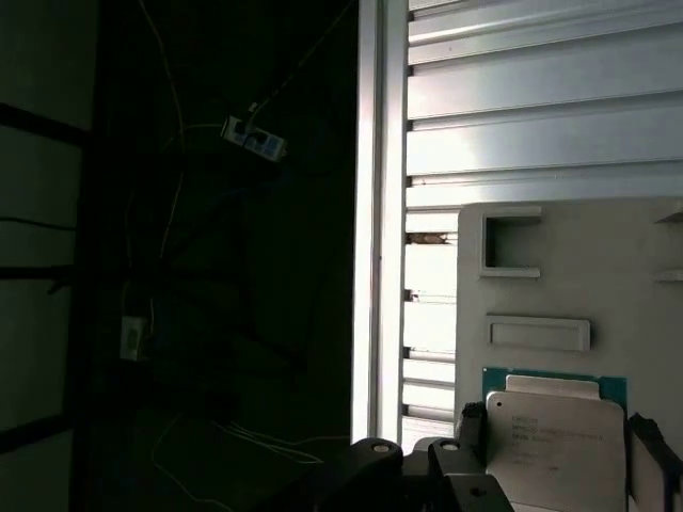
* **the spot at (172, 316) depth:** 140.0 centimeters
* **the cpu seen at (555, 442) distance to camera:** 14.1 centimeters
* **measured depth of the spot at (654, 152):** 21.0 centimeters
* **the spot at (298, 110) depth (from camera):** 122.6 centimeters
